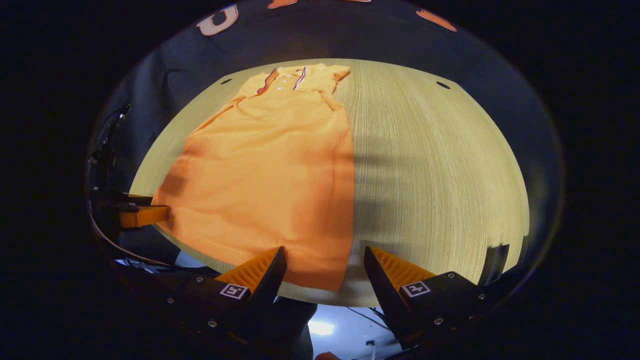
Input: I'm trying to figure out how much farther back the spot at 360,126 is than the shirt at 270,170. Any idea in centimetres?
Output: roughly 3.0 cm
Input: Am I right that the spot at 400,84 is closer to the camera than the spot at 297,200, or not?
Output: no
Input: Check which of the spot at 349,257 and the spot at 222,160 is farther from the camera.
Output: the spot at 222,160
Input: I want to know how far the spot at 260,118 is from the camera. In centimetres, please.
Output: roughly 24.1 cm
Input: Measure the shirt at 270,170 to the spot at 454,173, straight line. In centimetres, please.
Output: roughly 25.2 cm
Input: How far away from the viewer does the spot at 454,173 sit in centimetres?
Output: roughly 16.8 cm
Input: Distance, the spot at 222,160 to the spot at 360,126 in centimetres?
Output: roughly 21.4 cm
